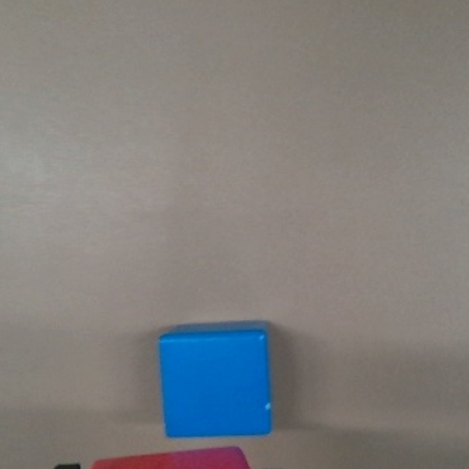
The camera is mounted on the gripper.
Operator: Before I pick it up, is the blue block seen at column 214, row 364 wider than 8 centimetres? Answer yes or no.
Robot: no
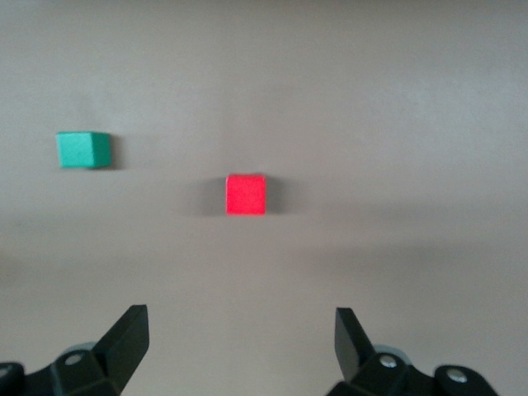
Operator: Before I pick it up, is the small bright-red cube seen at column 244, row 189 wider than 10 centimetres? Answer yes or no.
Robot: no
